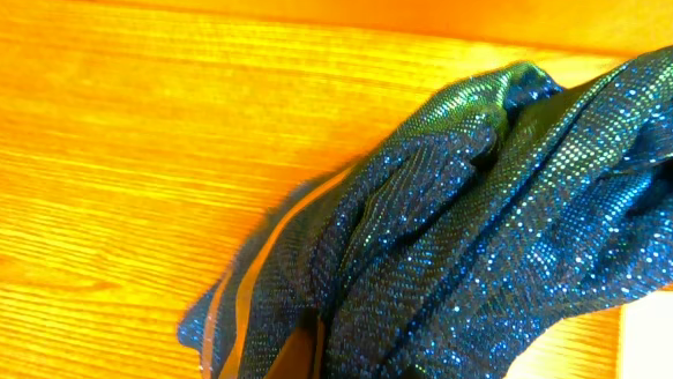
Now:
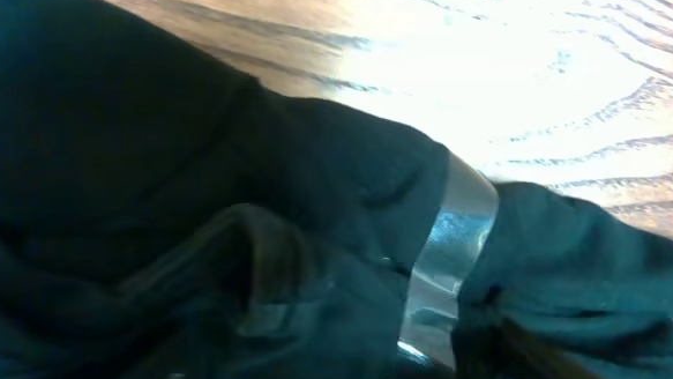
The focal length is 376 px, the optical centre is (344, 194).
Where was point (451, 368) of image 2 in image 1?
out of view
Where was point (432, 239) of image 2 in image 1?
out of view
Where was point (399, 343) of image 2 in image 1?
out of view
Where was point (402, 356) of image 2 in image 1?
out of view
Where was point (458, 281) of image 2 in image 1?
out of view
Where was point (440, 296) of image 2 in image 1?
out of view
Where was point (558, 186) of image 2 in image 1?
out of view
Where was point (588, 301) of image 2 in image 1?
out of view
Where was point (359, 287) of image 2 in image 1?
out of view
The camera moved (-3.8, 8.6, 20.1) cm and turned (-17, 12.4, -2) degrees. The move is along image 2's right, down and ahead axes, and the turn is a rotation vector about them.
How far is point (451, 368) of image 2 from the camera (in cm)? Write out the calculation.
Same point in image 1: out of view, so can't triangulate
Depth ≈ 10.6 cm
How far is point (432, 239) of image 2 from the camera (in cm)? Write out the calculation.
Same point in image 1: out of view, so can't triangulate
Depth ≈ 10.2 cm
